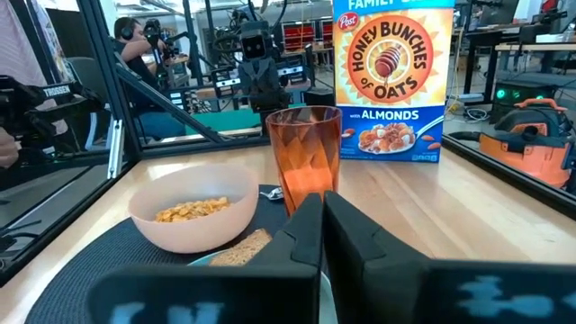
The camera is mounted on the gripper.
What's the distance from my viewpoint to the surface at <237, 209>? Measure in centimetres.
35.0 cm
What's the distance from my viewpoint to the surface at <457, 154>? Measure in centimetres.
58.3 cm
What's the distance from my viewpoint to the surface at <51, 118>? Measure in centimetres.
75.1 cm
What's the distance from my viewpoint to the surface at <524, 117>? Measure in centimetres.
175.4 cm
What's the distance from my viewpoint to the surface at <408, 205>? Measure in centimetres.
43.2 cm
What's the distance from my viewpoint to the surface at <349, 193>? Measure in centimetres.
48.1 cm
